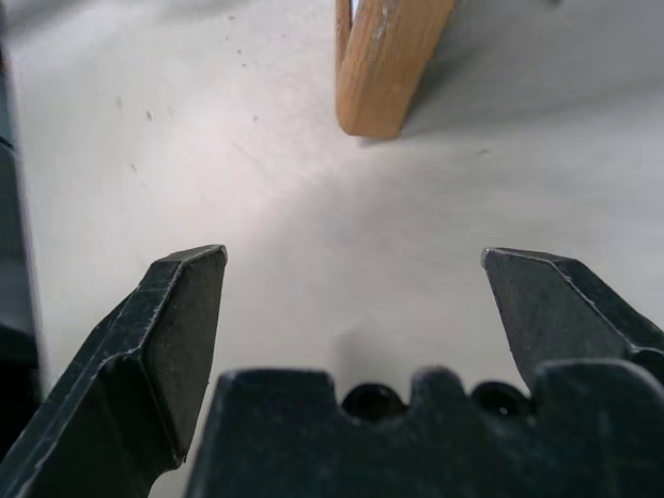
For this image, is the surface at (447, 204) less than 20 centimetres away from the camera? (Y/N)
Y
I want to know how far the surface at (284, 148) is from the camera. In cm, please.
About 19.4 centimetres
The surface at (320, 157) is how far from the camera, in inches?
About 7.3 inches
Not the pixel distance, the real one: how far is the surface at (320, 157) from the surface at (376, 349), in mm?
About 89 millimetres
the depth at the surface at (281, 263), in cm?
About 16.5 centimetres
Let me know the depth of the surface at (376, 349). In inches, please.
About 5.5 inches
